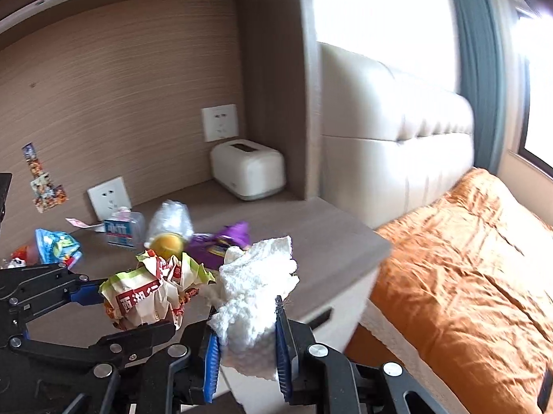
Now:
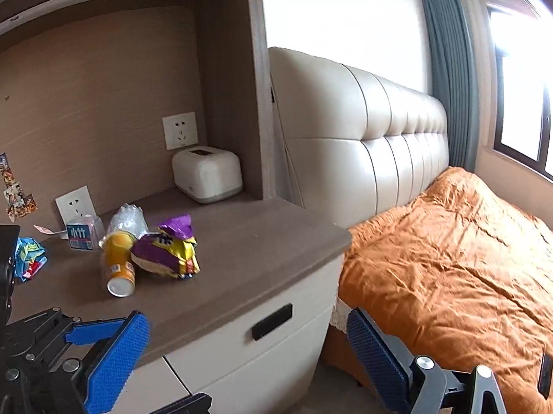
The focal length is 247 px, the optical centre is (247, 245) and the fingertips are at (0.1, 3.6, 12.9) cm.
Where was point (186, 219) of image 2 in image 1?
[243, 227]
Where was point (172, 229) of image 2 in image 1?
[232, 239]
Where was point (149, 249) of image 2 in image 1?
[205, 256]
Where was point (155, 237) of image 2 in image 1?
[209, 242]
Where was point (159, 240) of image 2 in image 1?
[215, 248]
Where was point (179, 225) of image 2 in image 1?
[238, 234]
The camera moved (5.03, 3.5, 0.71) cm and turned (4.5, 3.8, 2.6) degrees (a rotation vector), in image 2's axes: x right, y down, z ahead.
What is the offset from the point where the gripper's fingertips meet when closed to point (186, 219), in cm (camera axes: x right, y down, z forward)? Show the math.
Match in image 1: (243, 227)
Lens distortion: small
Corrected for the turn = (243, 227) rotated by (-4.5, -3.8, -2.6) degrees = (226, 247)
Shift in x = 226 - 186 = 40 px
Pixels from centre = 226 - 247 = -21 px
Depth = (focal length * move right - pixels from centre * move ahead) / shift = (247 * 5.03 - (-21) * 0.71) / 40 = (1242.41 - (-14.91)) / 40 = 1257.32 / 40 = 31.4 cm
Right of the camera ≈ -8.1 cm
Down from the camera ≈ -3.4 cm
Offset = (right, down, depth) - fingertips = (-8.1, -3.4, 31.4) - (0.1, 3.6, 12.9) = (-8.2, -7.0, 18.5) cm
Would the fingertips close on that exact spot? no
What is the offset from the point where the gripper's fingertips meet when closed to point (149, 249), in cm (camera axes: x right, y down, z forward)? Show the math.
Match in image 1: (205, 256)
Lens distortion: too large to triangulate
Depth by eye ≈ 29.3 cm
Right of the camera ≈ -12.3 cm
Down from the camera ≈ 0.5 cm
Offset = (right, down, depth) - fingertips = (-12.3, 0.5, 29.3) - (0.1, 3.6, 12.9) = (-12.4, -3.1, 16.4) cm
Would the fingertips close on that exact spot? no
